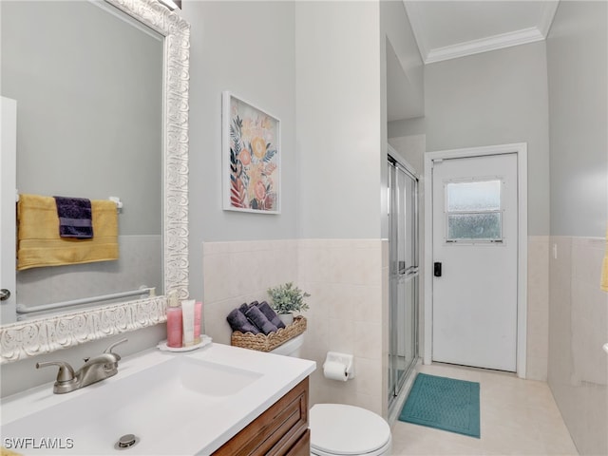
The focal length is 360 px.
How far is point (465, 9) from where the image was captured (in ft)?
8.93

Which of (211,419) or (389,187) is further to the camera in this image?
(389,187)

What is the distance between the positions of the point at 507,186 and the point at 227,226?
262 cm

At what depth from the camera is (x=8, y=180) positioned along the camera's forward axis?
846 mm

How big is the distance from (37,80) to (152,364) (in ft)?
2.72

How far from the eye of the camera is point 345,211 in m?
1.99

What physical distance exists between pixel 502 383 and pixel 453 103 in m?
2.43

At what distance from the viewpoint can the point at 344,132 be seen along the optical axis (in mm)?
2004

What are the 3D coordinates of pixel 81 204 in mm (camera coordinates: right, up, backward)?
(-618, 65, -1006)

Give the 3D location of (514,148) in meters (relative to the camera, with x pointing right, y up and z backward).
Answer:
(1.78, 0.67, -3.06)

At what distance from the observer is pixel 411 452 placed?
6.71 ft

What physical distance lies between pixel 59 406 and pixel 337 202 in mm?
1502

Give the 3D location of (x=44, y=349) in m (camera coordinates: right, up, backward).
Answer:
(-0.64, -0.30, -0.89)

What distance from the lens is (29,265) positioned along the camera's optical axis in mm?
889

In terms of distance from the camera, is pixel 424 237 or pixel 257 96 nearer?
pixel 257 96

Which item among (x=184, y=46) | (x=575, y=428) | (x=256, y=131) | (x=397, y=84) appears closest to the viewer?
(x=184, y=46)

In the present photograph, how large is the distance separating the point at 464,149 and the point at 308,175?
1847 millimetres

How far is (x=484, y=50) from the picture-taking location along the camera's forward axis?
3193mm

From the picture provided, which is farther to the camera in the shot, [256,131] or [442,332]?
[442,332]

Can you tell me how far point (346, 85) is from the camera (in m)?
2.01

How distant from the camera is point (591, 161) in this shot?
188 cm

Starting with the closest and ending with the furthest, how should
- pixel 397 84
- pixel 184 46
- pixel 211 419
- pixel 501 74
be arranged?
pixel 211 419 → pixel 184 46 → pixel 397 84 → pixel 501 74

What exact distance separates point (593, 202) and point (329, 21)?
170 cm
